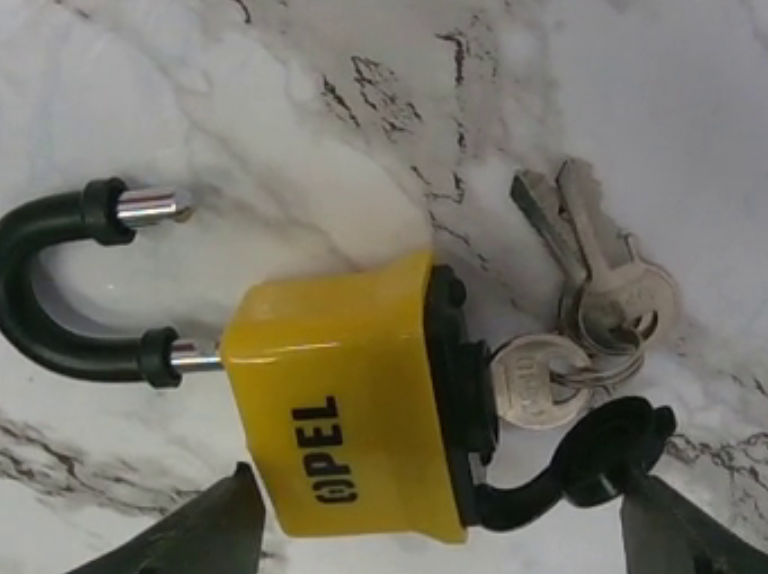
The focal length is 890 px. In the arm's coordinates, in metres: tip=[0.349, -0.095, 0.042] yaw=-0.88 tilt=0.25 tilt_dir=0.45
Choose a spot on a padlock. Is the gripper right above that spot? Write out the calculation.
Padlock: at (356, 370)
Where the gripper would land: (438, 493)
Gap right in the image ≈ -0.012 m
Gap up in the image ≈ 0.025 m
Image right, in the arm's axes = (cos(yaw), sin(yaw)) = (cos(-0.88), sin(-0.88)) = (0.637, -0.771)
Image up, in the arm's axes = (-sin(yaw), cos(yaw)) = (0.771, 0.637)
Move = gap right × image right + gap up × image up = -0.012 × (0.637, -0.771) + 0.025 × (0.771, 0.637) = (0.012, 0.025) m
Goal = tip + move = (0.349, -0.095) + (0.012, 0.025) = (0.361, -0.070) m
Distance to move = √(0.012² + 0.025²) = 0.028 m
Lined up (within 0.02 m)? 0.028 ≥ 0.02, so no
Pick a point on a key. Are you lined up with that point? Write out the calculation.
Key: at (537, 404)
Where the gripper would land: (438, 493)
Gap right in the image ≈ 0.018 m
Gap up in the image ≈ 0.010 m
Image right, in the arm's axes = (cos(yaw), sin(yaw)) = (cos(-0.88), sin(-0.88)) = (0.637, -0.771)
Image up, in the arm's axes = (-sin(yaw), cos(yaw)) = (0.771, 0.637)
Move = gap right × image right + gap up × image up = 0.018 × (0.637, -0.771) + 0.010 × (0.771, 0.637) = (0.019, -0.008) m
Goal = tip + move = (0.349, -0.095) + (0.019, -0.008) = (0.368, -0.103) m
Distance to move = √(0.019² + (-0.008)²) = 0.021 m
Lined up (within 0.02 m)? 0.021 ≥ 0.02, so no
